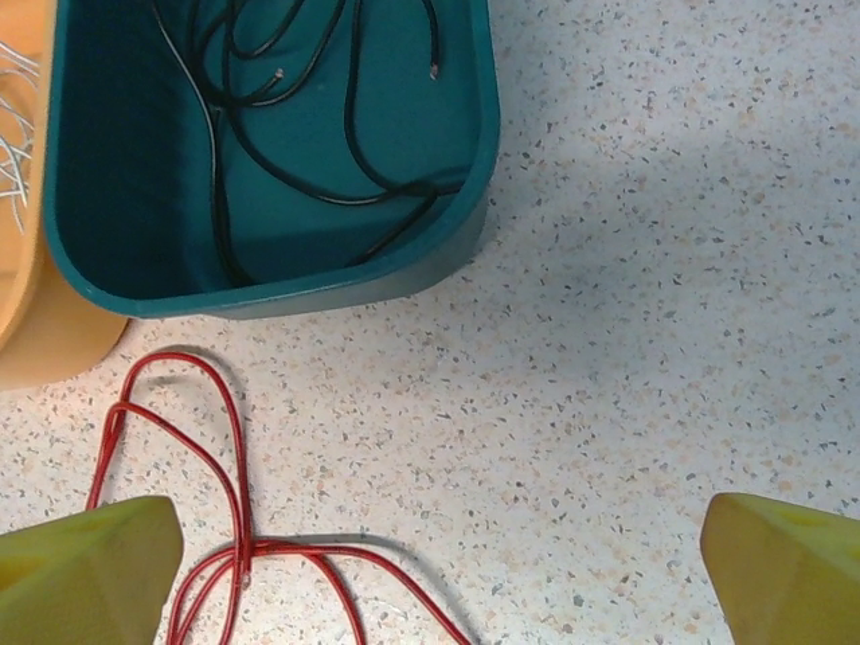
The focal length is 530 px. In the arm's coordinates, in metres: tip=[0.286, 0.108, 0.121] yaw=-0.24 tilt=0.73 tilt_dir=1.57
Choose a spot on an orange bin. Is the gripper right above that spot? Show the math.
Orange bin: pixel (55, 335)
Spot straight below the gripper: (500, 488)
Gap right in the picture ~ -0.165 m
Gap up in the picture ~ 0.059 m
Picture right, in the arm's axes = (cos(yaw), sin(yaw)) = (cos(-0.24), sin(-0.24)) = (0.971, -0.238)
Picture up, in the arm's axes = (-sin(yaw), cos(yaw)) = (0.238, 0.971)
Move = gap right * picture right + gap up * picture up = -0.165 * (0.971, -0.238) + 0.059 * (0.238, 0.971) = (-0.146, 0.097) m
Target = tip + move = (0.286, 0.108) + (-0.146, 0.097) = (0.140, 0.205) m
Distance to move = sqrt((-0.146)**2 + 0.097**2) = 0.175 m
Lined up (within 0.02 m)? 0.175 >= 0.02, so no
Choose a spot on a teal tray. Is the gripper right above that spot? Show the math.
Teal tray: pixel (126, 155)
Spot straight below the gripper: (500, 488)
Gap right in the picture ~ -0.147 m
Gap up in the picture ~ 0.136 m
Picture right, in the arm's axes = (cos(yaw), sin(yaw)) = (cos(-0.24), sin(-0.24)) = (0.971, -0.238)
Picture up, in the arm's axes = (-sin(yaw), cos(yaw)) = (0.238, 0.971)
Move = gap right * picture right + gap up * picture up = -0.147 * (0.971, -0.238) + 0.136 * (0.238, 0.971) = (-0.110, 0.167) m
Target = tip + move = (0.286, 0.108) + (-0.110, 0.167) = (0.176, 0.275) m
Distance to move = sqrt((-0.110)**2 + 0.167**2) = 0.200 m
Lined up (within 0.02 m)? 0.200 >= 0.02, so no
